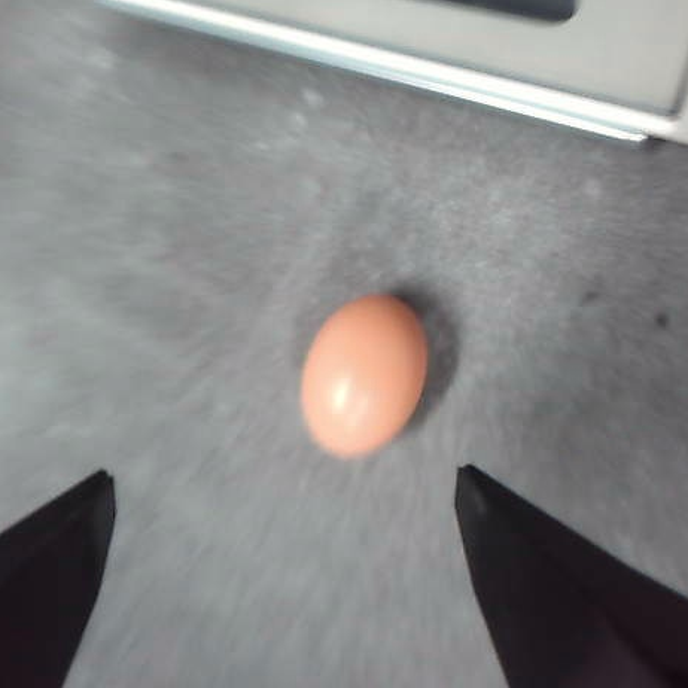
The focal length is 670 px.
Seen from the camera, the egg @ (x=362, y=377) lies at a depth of 23.0 cm.
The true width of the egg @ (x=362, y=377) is 4.4 cm.
